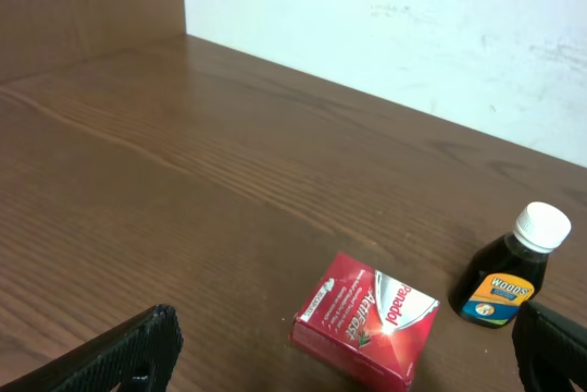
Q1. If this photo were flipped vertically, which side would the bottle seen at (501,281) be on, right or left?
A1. right

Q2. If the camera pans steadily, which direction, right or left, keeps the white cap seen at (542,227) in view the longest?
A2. right

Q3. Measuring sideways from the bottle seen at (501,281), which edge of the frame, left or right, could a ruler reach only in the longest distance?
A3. left

